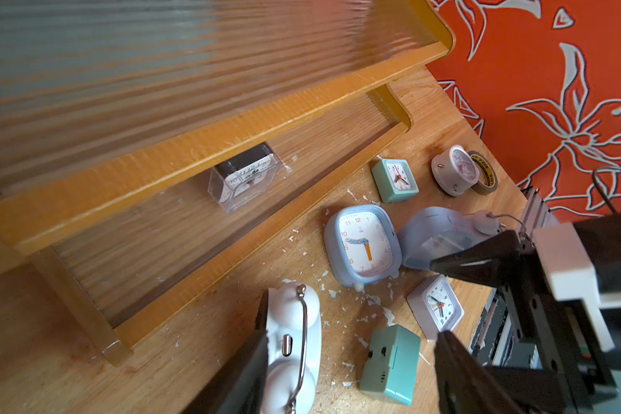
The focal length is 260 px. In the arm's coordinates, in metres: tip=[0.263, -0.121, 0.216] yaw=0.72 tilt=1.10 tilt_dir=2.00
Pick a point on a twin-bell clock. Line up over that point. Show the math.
Twin-bell clock: pixel (293, 352)
Where the gripper would land: (242, 358)
Gap right in the image ≈ 0.019 m
Gap up in the image ≈ 0.002 m
Image right, in the arm's axes = (cos(yaw), sin(yaw)) = (cos(0.72), sin(0.72)) = (0.752, 0.659)
Image up, in the arm's axes = (-sin(yaw), cos(yaw)) = (-0.659, 0.752)
Move = gap right × image right + gap up × image up = 0.019 × (0.752, 0.659) + 0.002 × (-0.659, 0.752) = (0.013, 0.014) m
New position = tip + move = (0.263, -0.121) + (0.013, 0.014) = (0.276, -0.107) m
Length of the move = √(0.013² + 0.014²) = 0.019 m
Lined up already (within 0.02 m)? 0.019 < 0.02, so yes
